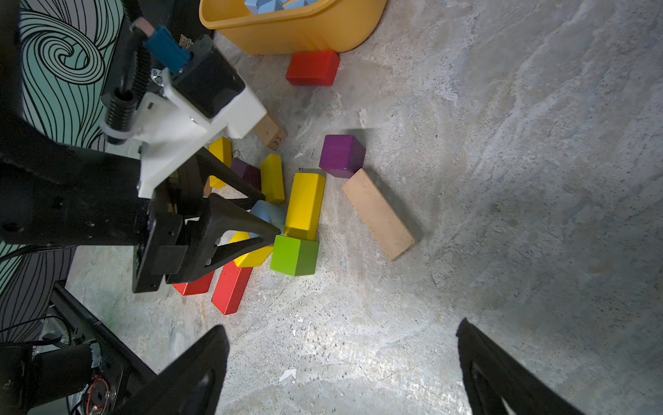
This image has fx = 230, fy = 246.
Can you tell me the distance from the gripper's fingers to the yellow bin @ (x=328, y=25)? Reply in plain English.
The yellow bin lies roughly 23.7 centimetres from the fingertips.
